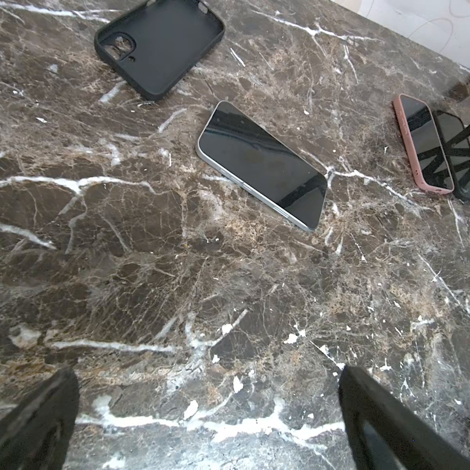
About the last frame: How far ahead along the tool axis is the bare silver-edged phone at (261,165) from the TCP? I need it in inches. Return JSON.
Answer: {"value_in": 8.1}
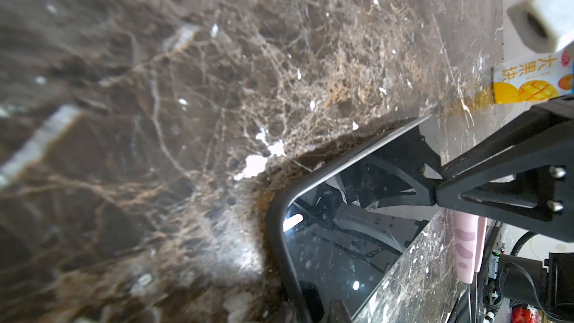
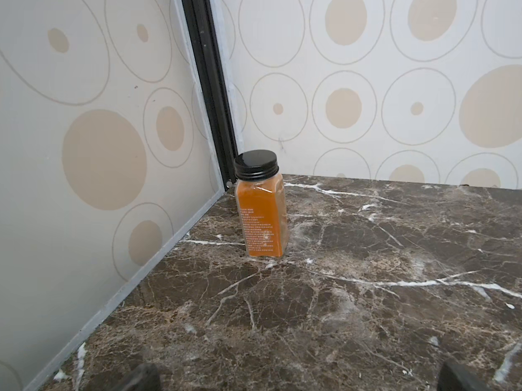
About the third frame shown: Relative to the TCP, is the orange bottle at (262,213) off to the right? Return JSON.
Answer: {"value": false}
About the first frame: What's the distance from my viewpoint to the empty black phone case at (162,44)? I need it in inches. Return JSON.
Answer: {"value_in": 10.7}
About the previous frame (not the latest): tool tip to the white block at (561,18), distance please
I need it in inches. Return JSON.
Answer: {"value_in": 6.9}
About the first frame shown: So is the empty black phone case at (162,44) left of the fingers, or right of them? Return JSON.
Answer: {"value": "left"}
